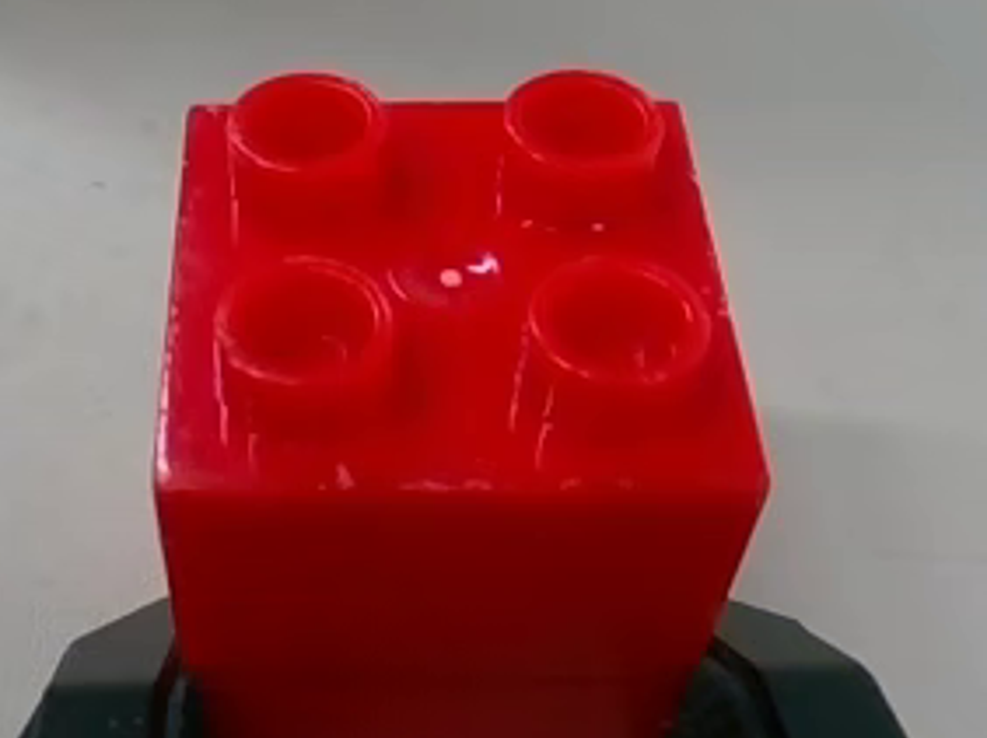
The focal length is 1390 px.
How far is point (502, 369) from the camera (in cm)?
7.4
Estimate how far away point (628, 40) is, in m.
0.140
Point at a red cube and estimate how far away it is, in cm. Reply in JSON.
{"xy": [460, 463], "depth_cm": 7.0}
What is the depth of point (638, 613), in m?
0.076
